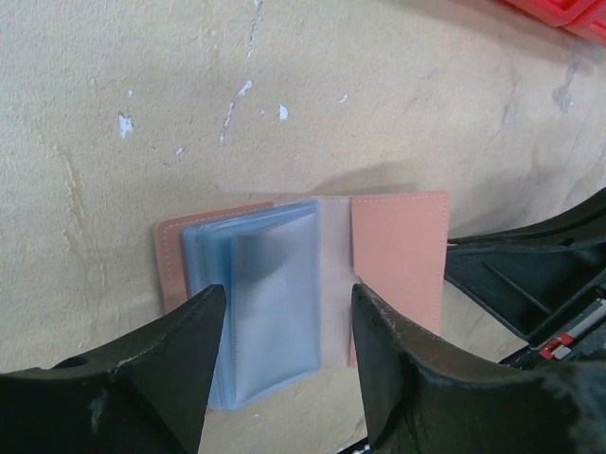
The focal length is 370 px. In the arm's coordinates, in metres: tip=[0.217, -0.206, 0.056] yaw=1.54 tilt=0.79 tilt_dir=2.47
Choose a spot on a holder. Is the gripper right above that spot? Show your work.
Holder: at (398, 250)
Where the gripper would land: (260, 274)
Gap right in the picture: about 0.079 m
Gap up in the picture: about 0.002 m
Picture right, in the arm's axes = (cos(yaw), sin(yaw)) = (cos(1.54), sin(1.54)) = (0.031, 1.000)
Picture up, in the arm's axes = (-sin(yaw), cos(yaw)) = (-1.000, 0.031)
Move = gap right * picture right + gap up * picture up = 0.079 * (0.031, 1.000) + 0.002 * (-1.000, 0.031) = (0.000, 0.079) m
New position = tip + move = (0.217, -0.206) + (0.000, 0.079) = (0.217, -0.127) m
Length of the move = sqrt(0.000^2 + 0.079^2) = 0.079 m
Lined up (within 0.02 m)? 0.079 >= 0.02, so no
